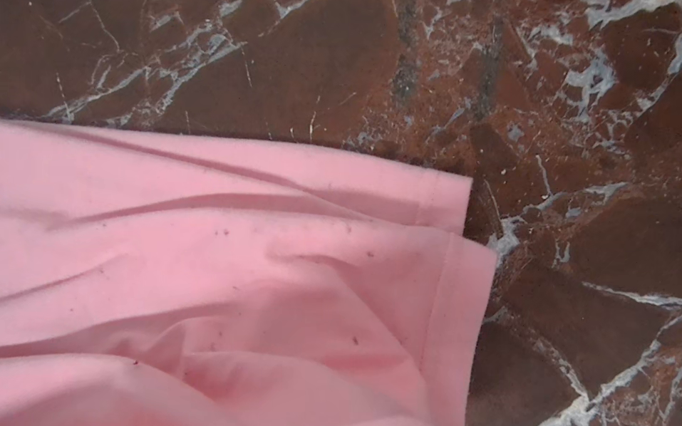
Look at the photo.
* **the spot at <428, 206> camera distance:** 23.2 cm.
* **dist the spot at <398, 155> to the spot at <428, 206>:** 2.9 cm.
* **the spot at <214, 206> range from camera:** 24.6 cm.
* **the spot at <593, 52>/the spot at <680, 320> farther from lens:** The spot at <593, 52>.
* **closer to camera (the spot at <174, 95> vs the spot at <499, 247>):** The spot at <499, 247>.
